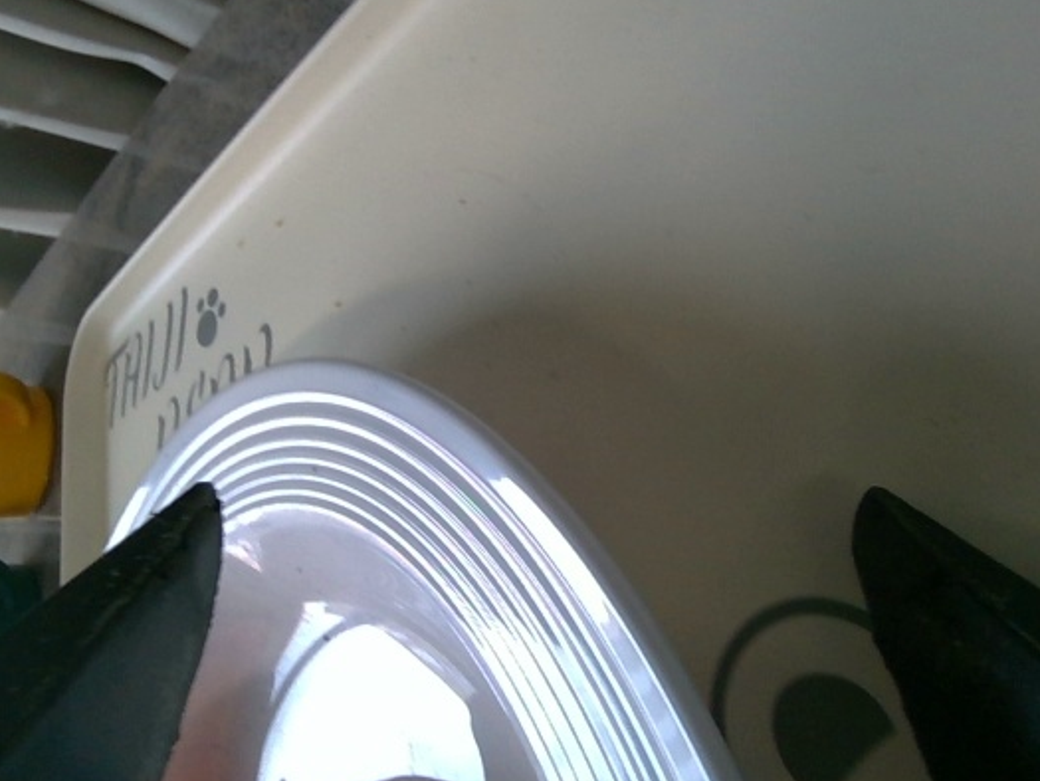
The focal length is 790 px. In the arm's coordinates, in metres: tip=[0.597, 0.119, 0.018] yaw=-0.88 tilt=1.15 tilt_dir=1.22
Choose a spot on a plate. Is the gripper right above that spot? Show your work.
Plate: pixel (391, 690)
Spot straight below the gripper: (535, 508)
Gap right in the picture ≈ -0.071 m
Gap up in the picture ≈ -0.025 m
Picture right, in the arm's axes = (cos(yaw), sin(yaw)) = (cos(-0.88), sin(-0.88)) = (0.637, -0.771)
Picture up, in the arm's axes = (-sin(yaw), cos(yaw)) = (0.771, 0.637)
Move = gap right × picture right + gap up × picture up = -0.071 × (0.637, -0.771) + (-0.025) × (0.771, 0.637) = (-0.065, 0.039) m
New position = tip + move = (0.597, 0.119) + (-0.065, 0.039) = (0.532, 0.158) m
Distance to move = √((-0.065)² + 0.039²) = 0.076 m
Lined up (within 0.02 m)? 0.076 ≥ 0.02, so no
